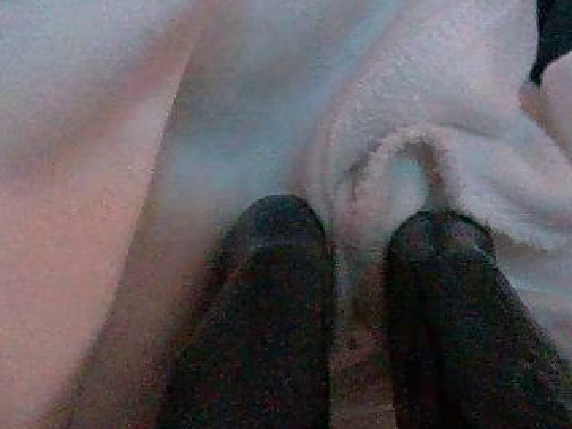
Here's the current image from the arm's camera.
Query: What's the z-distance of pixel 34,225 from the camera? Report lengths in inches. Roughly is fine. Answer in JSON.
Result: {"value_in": 3}
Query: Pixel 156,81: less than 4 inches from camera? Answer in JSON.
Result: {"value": true}
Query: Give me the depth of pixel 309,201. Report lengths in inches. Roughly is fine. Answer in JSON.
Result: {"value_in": 4}
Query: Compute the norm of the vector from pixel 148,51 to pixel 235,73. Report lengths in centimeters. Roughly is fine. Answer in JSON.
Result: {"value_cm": 2}
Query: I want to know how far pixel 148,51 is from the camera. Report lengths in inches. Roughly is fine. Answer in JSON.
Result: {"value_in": 3}
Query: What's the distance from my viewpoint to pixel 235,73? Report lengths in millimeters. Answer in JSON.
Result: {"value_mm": 86}
